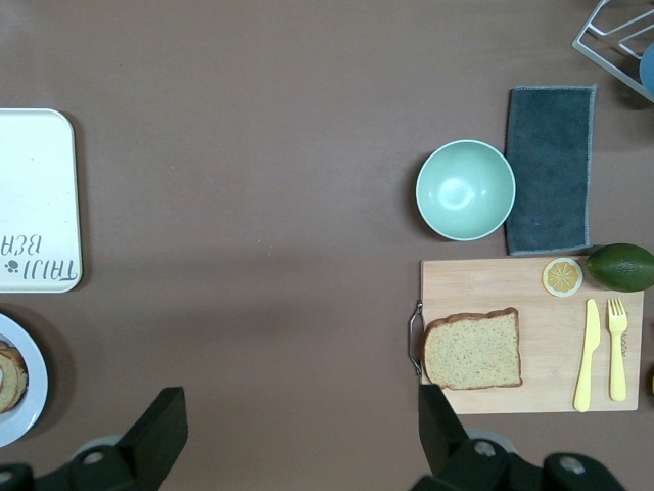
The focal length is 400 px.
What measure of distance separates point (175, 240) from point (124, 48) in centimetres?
28.1

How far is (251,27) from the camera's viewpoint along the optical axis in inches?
21.76

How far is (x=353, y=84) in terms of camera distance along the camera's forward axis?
0.56 m

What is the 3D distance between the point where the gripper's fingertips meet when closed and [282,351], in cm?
45.0

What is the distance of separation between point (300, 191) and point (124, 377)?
394 mm

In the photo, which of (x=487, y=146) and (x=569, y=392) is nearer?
(x=487, y=146)

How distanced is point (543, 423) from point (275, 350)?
0.43 meters

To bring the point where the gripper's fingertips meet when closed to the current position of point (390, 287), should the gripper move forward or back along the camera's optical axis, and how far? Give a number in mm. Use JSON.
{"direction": "forward", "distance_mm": 426}

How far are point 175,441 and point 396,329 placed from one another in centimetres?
48.7

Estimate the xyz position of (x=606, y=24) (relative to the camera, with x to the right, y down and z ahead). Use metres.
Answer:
(0.390, -0.314, 0.552)

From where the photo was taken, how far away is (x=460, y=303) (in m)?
0.58

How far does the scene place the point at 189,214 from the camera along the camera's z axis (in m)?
0.58

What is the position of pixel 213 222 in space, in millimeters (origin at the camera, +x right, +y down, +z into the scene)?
(-170, -36, 579)

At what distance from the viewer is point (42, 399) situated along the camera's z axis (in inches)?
22.58

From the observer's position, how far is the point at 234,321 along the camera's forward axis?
594 millimetres

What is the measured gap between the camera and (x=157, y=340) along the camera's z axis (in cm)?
59.7

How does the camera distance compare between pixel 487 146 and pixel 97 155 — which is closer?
pixel 487 146

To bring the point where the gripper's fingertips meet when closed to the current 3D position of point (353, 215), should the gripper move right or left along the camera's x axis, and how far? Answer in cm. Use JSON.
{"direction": "right", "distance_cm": 4.5}

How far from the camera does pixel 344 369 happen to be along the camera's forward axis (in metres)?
0.60

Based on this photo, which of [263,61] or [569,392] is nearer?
[263,61]

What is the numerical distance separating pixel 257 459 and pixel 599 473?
2.035 feet

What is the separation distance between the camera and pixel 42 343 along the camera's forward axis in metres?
0.60

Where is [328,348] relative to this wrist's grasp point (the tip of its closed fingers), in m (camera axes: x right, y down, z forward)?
(0.010, 0.093, 0.435)

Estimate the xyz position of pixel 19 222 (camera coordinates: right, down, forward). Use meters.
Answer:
(-0.456, -0.036, 0.576)

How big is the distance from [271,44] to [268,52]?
0.01 m
